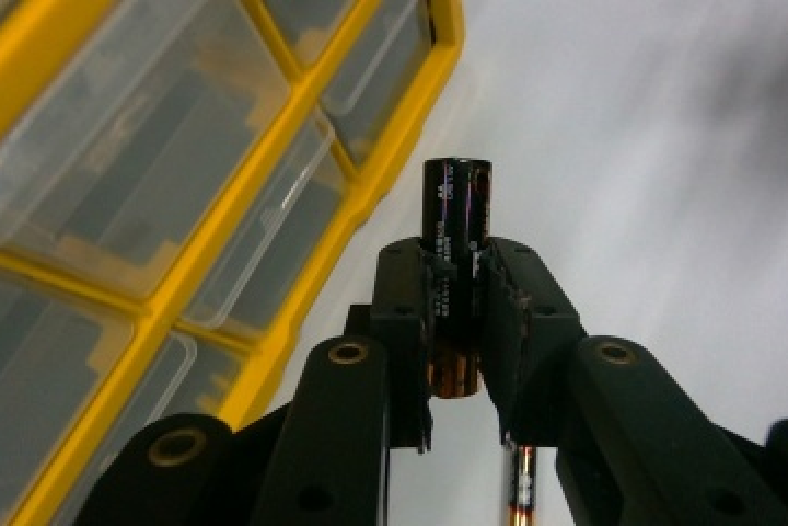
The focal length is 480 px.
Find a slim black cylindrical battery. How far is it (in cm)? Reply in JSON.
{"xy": [456, 189], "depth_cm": 8.6}
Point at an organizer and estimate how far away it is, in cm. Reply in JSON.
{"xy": [169, 178], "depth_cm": 17.8}
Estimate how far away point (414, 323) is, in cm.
7.4
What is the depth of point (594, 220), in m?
0.30
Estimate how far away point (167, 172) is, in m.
0.18
